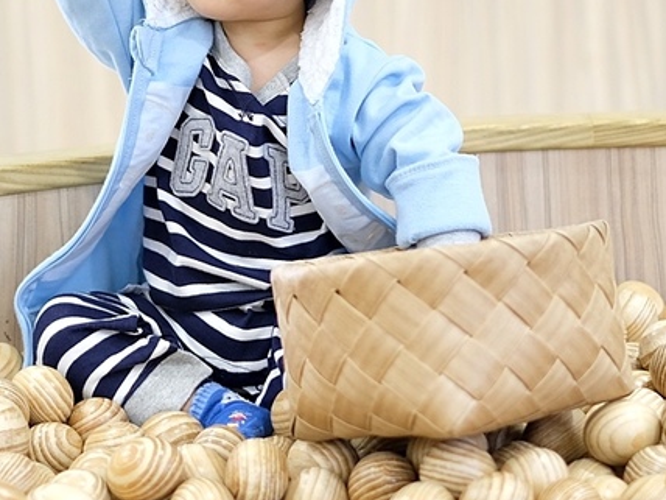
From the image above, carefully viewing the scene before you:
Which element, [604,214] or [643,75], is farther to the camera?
[643,75]

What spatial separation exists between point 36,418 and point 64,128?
3.42ft

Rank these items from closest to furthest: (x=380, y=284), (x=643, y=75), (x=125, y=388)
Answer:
(x=380, y=284) → (x=125, y=388) → (x=643, y=75)

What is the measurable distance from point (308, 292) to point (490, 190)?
385 millimetres

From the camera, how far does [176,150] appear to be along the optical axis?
52.0 inches

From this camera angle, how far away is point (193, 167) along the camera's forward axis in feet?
4.31

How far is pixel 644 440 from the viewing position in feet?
3.70

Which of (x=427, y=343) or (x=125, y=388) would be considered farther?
(x=125, y=388)

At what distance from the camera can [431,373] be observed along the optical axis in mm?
1055

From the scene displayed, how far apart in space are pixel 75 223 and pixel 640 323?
480 millimetres

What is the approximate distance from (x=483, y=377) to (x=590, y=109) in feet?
3.58

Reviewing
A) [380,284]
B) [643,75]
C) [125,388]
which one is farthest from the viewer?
[643,75]

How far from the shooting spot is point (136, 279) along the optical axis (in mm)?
1395

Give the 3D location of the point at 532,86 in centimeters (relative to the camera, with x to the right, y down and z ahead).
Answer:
(26, -21, 212)

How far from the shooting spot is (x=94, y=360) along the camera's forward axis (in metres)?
1.26

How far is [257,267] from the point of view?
1.30 metres

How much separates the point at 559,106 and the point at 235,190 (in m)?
0.90

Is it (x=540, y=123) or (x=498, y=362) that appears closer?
(x=498, y=362)

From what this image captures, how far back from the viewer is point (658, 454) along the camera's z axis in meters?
1.10

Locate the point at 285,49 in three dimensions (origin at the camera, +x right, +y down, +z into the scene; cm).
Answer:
(-4, -16, 130)

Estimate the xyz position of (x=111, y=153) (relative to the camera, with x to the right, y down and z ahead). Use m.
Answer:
(-0.19, -0.08, 1.39)

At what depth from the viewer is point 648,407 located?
1.14 meters

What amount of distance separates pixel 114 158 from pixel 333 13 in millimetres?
231
